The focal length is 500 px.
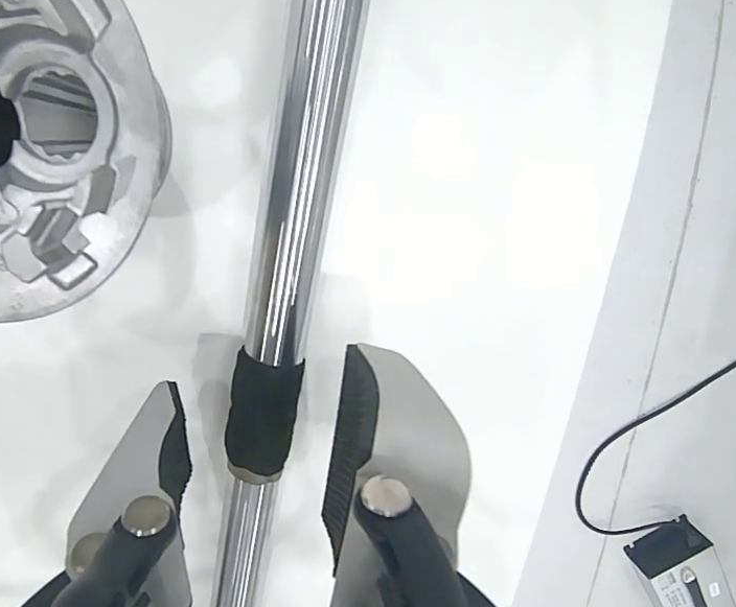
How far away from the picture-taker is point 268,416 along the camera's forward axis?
12.6 cm

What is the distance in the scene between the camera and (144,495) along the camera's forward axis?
8.3cm

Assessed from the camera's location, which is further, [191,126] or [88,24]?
[191,126]

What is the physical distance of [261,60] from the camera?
4.66 inches

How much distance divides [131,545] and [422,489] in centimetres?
5.0

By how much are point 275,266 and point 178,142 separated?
0.04 m

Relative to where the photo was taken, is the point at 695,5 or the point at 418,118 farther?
the point at 695,5

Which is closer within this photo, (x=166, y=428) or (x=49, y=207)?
(x=49, y=207)

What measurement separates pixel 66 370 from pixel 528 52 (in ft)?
0.48

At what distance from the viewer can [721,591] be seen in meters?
0.88

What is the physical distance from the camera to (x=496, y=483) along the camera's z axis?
0.17m

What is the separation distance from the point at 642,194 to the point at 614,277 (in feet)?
0.38

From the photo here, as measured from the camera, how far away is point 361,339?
0.476ft

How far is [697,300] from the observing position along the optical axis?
31.71 inches

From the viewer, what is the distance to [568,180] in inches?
5.60

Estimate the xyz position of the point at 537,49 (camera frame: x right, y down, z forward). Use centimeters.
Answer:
(3.9, -5.9, 13.0)

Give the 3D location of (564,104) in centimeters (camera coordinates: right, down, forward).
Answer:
(4.7, -4.7, 13.6)
